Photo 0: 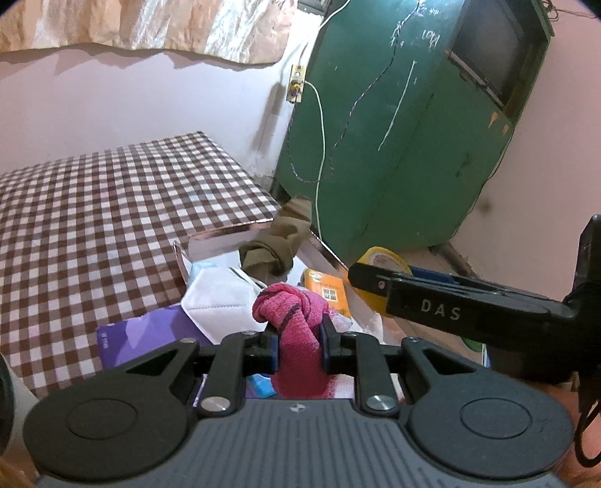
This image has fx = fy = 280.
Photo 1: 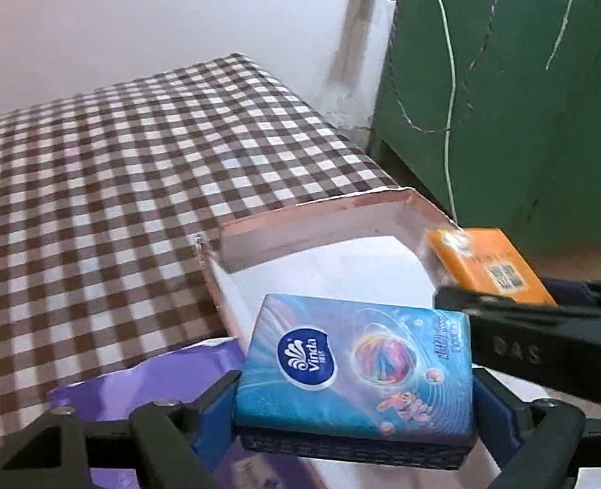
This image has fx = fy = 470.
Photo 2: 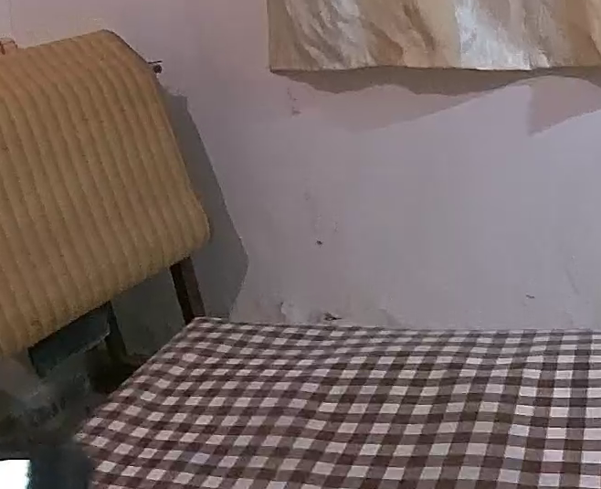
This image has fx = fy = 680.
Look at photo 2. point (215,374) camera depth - 732 millimeters.
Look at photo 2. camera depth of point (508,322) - 1195 millimeters.
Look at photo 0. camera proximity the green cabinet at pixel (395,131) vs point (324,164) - The green cabinet at pixel (395,131).
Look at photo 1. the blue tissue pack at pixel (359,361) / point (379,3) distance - 1179 millimeters.
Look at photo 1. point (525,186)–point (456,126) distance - 227 millimeters.
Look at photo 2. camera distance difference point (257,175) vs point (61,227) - 325 millimeters.
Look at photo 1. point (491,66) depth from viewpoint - 816 millimeters.
